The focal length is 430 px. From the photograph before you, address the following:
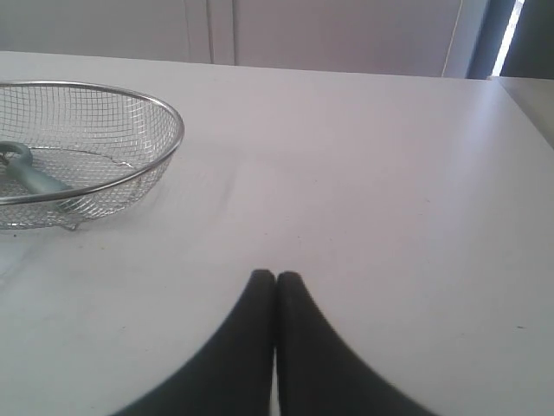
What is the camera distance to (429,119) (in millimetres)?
553

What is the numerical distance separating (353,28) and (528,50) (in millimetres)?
303

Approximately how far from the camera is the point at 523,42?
73.8cm

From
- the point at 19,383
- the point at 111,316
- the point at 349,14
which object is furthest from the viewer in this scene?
the point at 349,14

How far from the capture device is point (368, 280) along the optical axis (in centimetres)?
32.6

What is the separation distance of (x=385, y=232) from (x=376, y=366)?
0.430 ft

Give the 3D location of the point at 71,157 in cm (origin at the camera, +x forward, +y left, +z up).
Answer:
(47.2, 22.5, 3.5)

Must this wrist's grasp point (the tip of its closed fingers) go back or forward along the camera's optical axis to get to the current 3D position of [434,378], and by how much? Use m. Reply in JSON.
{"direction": "forward", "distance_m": 0.141}

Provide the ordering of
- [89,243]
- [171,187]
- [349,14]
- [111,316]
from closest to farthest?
[111,316], [89,243], [171,187], [349,14]

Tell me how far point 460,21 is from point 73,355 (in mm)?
743

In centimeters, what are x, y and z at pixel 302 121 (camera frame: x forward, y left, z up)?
(54.9, -3.3, 8.7)

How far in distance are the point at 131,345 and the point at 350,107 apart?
1.370 ft

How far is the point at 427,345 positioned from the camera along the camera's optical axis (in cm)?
27.9

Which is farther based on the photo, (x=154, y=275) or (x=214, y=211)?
(x=214, y=211)

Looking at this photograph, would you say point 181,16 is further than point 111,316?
Yes

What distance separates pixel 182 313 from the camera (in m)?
0.301

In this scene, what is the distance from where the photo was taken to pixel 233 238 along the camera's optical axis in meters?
0.365

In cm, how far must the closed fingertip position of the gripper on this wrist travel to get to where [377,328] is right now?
19.4

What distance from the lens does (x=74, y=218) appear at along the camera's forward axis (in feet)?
1.113

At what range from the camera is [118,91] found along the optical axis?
0.464m

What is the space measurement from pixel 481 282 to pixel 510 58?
582mm

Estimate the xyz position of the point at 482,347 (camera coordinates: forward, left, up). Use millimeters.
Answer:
(278, -133, -102)

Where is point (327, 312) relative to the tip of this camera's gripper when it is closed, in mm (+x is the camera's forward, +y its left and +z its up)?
(182, -37, -55)

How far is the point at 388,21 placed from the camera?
75.4 cm

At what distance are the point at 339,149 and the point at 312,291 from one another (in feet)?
0.710

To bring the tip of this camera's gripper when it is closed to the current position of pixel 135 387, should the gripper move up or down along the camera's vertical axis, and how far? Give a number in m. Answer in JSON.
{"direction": "down", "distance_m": 0.086}

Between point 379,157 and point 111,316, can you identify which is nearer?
point 111,316
